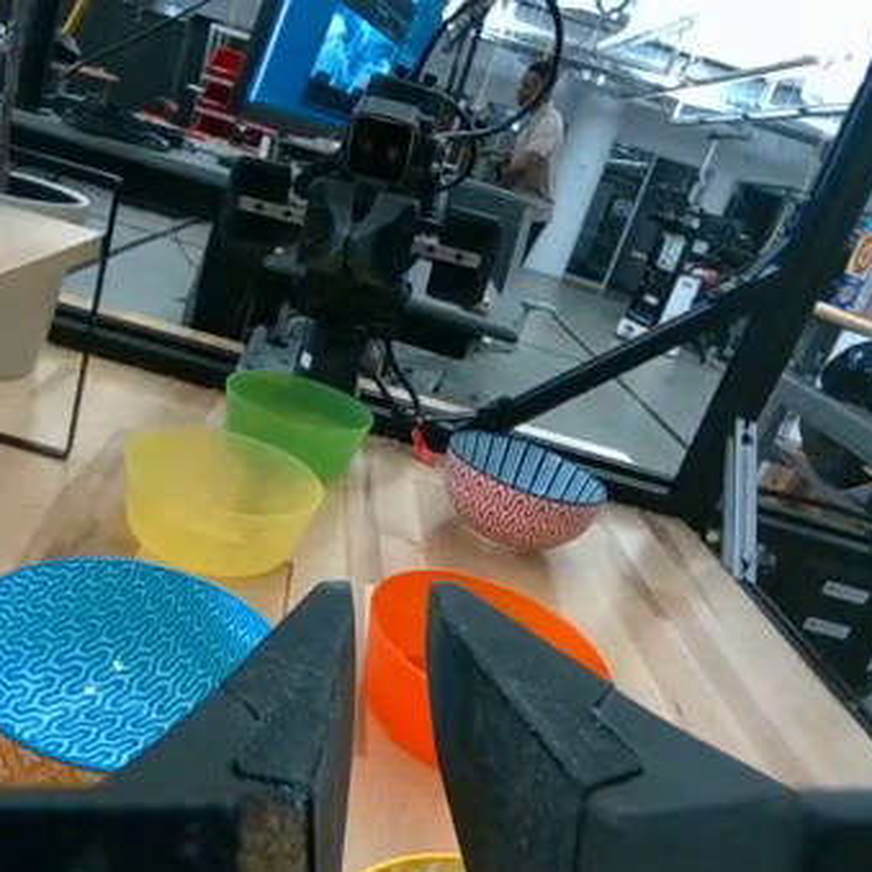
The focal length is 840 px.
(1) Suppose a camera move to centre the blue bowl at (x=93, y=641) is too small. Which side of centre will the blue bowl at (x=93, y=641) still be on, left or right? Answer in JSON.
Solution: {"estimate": "left"}
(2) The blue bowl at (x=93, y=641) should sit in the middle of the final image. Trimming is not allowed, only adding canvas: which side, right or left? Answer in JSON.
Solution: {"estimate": "left"}
